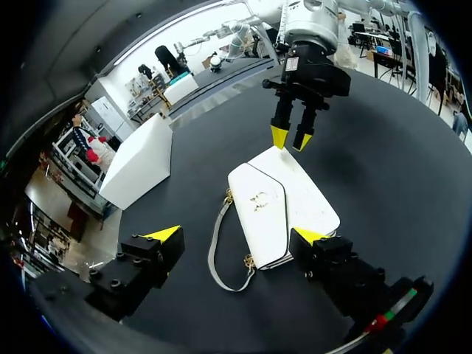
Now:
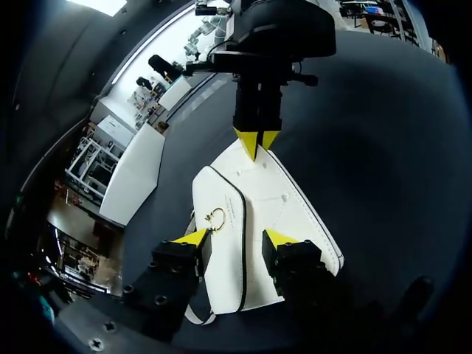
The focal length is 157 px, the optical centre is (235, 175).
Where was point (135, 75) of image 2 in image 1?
[138, 61]
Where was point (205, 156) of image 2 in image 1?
[227, 156]
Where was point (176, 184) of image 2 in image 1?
[195, 175]
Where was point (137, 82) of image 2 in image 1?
[139, 68]
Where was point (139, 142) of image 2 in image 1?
[154, 131]
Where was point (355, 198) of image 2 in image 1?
[345, 198]
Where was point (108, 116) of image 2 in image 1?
[103, 97]
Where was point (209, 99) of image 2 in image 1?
[223, 104]
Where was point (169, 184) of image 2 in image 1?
[186, 174]
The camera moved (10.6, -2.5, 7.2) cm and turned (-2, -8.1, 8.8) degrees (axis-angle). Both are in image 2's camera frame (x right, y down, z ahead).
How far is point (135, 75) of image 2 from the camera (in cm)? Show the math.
Same point in image 1: (138, 61)
Lens distortion: too large to triangulate
Depth by eye ≈ 368.3 cm
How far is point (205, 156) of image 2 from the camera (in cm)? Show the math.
Same point in image 1: (227, 156)
Lens distortion: small
Corrected for the turn = (227, 156) rotated by (2, 8.1, -8.8) degrees = (246, 150)
Shift in x = 246 − 205 = 41 px
Pixels from centre = 246 − 235 = 11 px
Depth = (focal length × move right − pixels from centre × move ahead) / shift = (157 × 10.6 − 11 × 7.2) / 41 = (1664.2 − 79.2) / 41 = 1585 / 41 = 38.7 cm
